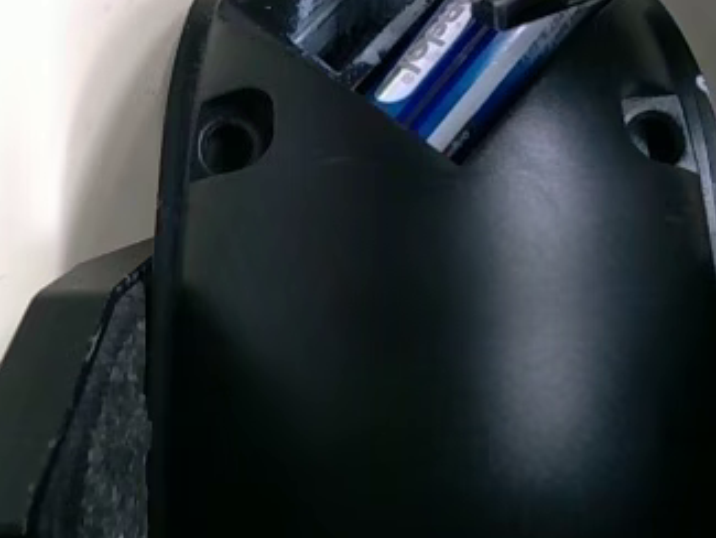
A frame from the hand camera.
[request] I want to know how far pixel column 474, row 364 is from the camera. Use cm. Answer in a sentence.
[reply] Pixel column 474, row 364 lies at roughly 7.7 centimetres from the camera.
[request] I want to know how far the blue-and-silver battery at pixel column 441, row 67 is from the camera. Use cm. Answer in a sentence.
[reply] The blue-and-silver battery at pixel column 441, row 67 lies at roughly 7.9 centimetres from the camera.
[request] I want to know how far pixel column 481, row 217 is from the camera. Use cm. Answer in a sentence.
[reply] Pixel column 481, row 217 lies at roughly 7.8 centimetres from the camera.
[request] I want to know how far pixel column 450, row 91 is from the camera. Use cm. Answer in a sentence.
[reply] Pixel column 450, row 91 lies at roughly 7.9 centimetres from the camera.
